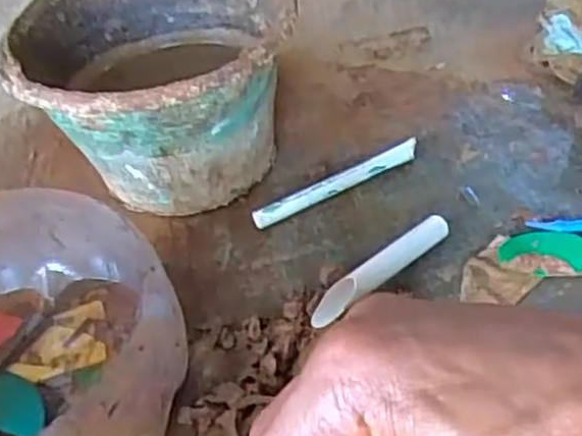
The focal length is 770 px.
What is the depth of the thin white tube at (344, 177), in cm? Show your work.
Edge pixels: (253, 223), (415, 147)
Real span: about 17.0 cm
Span in pixels = sqrt((415 - 253)^2 + (223 - 147)^2) = 179 px
Distance = focal length * real span / span in pixels = 770 * 17.0 / 179 = 73.1 cm
